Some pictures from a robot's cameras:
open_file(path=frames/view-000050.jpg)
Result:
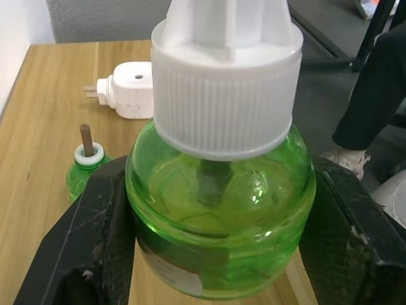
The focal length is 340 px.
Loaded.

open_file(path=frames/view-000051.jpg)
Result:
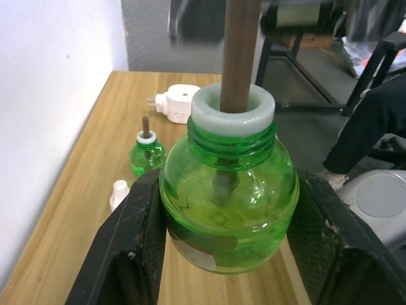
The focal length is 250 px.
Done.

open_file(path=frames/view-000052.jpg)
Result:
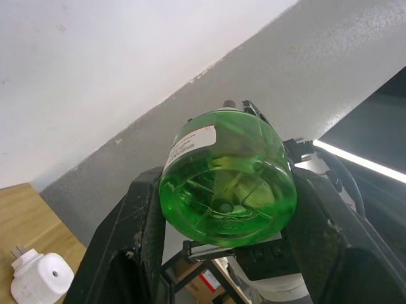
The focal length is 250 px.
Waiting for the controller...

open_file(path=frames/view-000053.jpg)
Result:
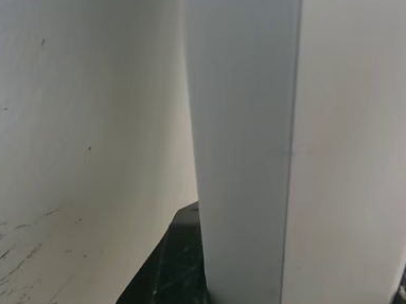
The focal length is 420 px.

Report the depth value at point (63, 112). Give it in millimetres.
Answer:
96
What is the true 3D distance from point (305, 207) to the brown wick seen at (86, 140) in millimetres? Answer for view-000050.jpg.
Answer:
195
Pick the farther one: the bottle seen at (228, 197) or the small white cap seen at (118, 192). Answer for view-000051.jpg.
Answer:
small white cap
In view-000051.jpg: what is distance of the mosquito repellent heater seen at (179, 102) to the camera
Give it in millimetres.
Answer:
365
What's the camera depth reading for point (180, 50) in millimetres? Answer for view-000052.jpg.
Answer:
413
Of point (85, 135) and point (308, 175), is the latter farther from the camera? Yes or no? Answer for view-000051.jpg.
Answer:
no
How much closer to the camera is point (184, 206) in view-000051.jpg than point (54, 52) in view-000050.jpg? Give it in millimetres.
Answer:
392
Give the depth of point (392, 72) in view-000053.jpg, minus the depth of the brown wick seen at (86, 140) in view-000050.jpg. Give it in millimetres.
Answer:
-190
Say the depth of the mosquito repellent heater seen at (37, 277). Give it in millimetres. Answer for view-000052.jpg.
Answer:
301
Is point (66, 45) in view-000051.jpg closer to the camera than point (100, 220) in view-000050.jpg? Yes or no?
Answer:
no
